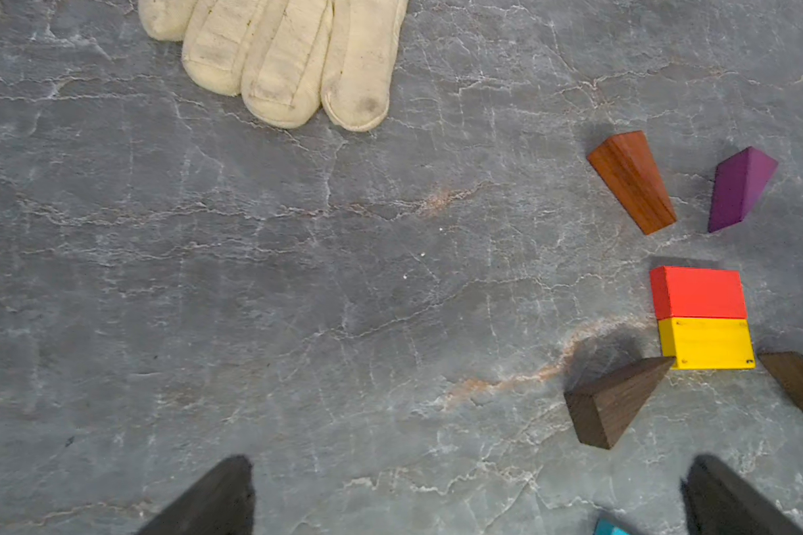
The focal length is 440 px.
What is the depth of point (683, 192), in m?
0.321
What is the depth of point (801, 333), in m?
0.316
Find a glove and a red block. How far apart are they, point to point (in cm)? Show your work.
Glove: at (285, 31), depth: about 24.9 cm
Red block: at (688, 292), depth: about 28.0 cm
Gap across the image: about 28.0 cm
Depth gap = 28.0 - 24.9 = 3.1 cm
Total distance = sqrt(gap across the image^2 + depth gap^2) = sqrt(28.0^2 + 3.1^2) = 28.2 cm
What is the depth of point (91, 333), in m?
0.196
